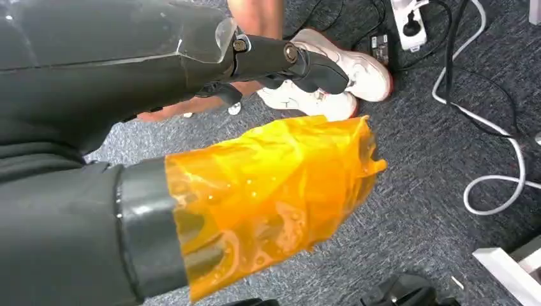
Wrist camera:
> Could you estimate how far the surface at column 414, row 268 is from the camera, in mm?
495 millimetres
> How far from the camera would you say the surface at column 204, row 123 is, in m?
0.862 metres
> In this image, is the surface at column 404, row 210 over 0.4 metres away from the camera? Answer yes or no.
yes
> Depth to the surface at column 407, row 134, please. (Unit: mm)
563 millimetres
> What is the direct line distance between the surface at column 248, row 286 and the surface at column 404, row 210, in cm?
39.0 centimetres
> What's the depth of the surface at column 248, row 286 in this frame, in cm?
64.0 centimetres
